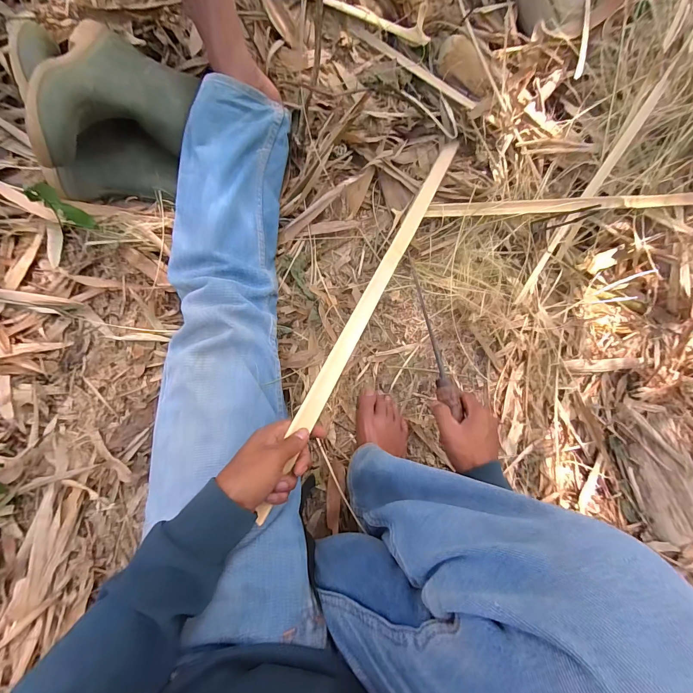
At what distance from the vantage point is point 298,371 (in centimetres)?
54.6

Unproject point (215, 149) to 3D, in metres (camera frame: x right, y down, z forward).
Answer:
(-0.195, -0.293, 0.504)

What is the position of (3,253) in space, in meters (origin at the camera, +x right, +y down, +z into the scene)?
(-0.546, -0.148, 0.539)

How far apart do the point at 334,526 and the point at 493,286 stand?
49.0 centimetres

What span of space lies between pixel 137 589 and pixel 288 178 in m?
0.57

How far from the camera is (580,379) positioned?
67.1 cm

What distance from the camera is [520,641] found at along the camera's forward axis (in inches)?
6.25

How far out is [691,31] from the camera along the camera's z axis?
0.57 m

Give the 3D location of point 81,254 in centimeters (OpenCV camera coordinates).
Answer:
(-42.1, -14.6, 53.9)

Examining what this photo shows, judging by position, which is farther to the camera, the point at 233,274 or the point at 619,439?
the point at 619,439

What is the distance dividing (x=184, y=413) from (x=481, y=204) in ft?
1.85

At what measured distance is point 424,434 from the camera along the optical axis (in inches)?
22.95

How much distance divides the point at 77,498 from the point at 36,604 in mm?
123

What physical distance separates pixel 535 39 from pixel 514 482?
2.591 feet

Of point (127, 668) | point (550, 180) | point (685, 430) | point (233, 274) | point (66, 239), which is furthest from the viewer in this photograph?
point (685, 430)

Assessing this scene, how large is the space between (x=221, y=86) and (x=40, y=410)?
0.55 metres

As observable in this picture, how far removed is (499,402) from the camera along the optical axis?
61.5 centimetres

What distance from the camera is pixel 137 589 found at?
0.846 feet

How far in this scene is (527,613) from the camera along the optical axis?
16.0 cm

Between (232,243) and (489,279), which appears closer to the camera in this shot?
(232,243)

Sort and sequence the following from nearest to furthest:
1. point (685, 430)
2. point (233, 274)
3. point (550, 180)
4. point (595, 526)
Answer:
point (595, 526) < point (233, 274) < point (550, 180) < point (685, 430)

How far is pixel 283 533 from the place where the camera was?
0.37 metres

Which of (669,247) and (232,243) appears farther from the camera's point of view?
(669,247)
